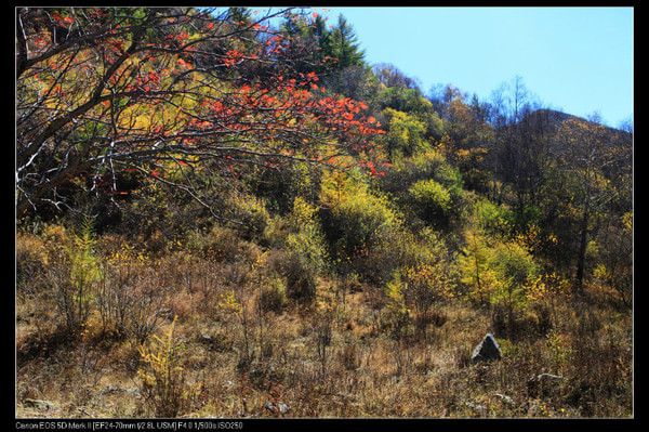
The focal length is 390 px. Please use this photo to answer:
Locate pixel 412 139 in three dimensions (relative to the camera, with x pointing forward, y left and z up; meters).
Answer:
(27.52, -6.15, 5.35)

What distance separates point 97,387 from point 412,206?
58.4 ft

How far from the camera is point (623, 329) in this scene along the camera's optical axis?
1027 centimetres

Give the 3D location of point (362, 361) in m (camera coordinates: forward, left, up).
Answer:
(7.41, -0.72, -2.72)

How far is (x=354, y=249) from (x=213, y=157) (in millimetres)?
11946

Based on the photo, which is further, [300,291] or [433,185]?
[433,185]

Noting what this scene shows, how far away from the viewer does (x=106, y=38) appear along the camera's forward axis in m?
3.26

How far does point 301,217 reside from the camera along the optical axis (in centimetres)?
1452

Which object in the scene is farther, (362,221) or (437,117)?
(437,117)

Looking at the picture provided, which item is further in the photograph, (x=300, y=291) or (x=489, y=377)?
(x=300, y=291)

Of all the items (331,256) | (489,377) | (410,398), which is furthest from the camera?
(331,256)

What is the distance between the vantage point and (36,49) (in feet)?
17.1

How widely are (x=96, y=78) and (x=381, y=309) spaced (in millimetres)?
8672

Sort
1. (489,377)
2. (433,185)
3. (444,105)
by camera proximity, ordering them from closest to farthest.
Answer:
1. (489,377)
2. (433,185)
3. (444,105)

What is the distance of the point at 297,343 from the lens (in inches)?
316

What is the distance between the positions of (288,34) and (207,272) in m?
7.35

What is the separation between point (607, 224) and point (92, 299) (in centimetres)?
2497

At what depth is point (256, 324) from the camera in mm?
8484

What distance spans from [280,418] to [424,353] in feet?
14.0

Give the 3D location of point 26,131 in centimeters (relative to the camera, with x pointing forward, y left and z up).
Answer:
(377, 285, 81)

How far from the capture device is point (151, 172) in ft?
11.8

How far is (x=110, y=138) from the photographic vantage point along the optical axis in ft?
11.1

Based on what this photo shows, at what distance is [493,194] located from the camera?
2886 centimetres
